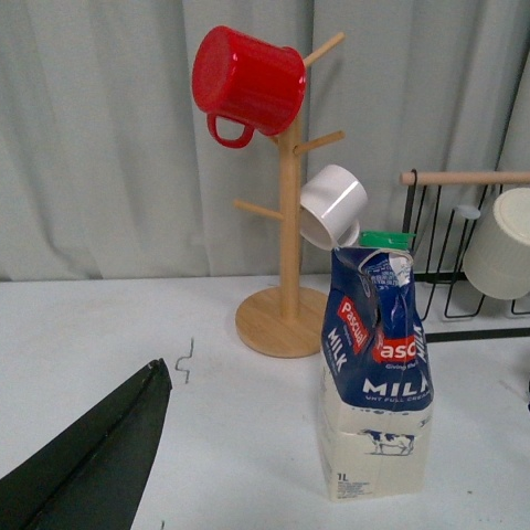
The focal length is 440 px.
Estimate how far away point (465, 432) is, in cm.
39.7
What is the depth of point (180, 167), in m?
0.51
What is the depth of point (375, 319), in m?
0.26
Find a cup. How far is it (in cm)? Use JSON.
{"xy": [248, 82], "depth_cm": 33.5}
